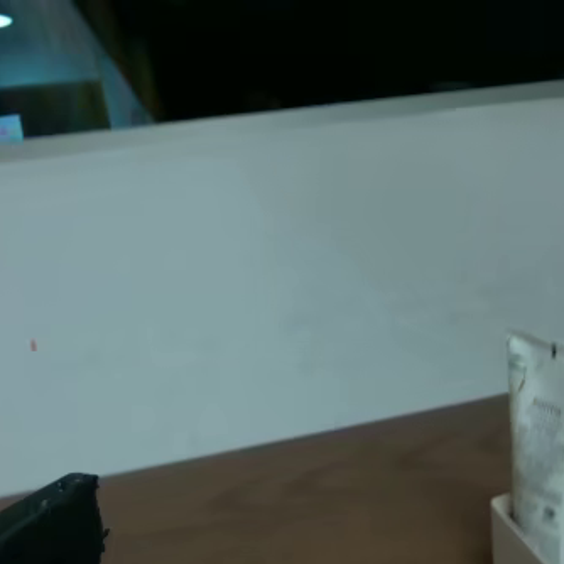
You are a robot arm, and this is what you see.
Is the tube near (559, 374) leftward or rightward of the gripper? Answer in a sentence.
I'd say right.
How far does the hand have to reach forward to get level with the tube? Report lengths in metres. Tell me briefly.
0.191 meters along the approach axis.
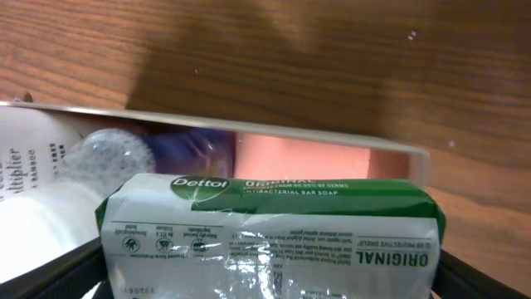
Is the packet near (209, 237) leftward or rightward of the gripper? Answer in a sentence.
I'd say left.
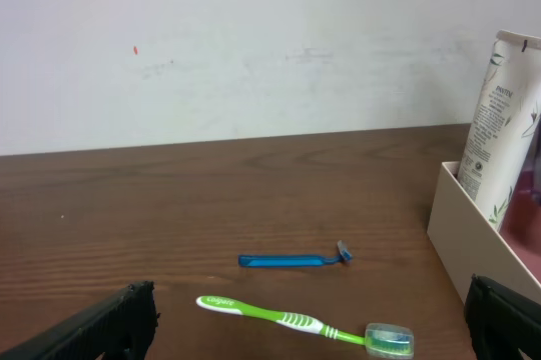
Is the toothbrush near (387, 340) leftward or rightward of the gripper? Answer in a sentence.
I'd say right.
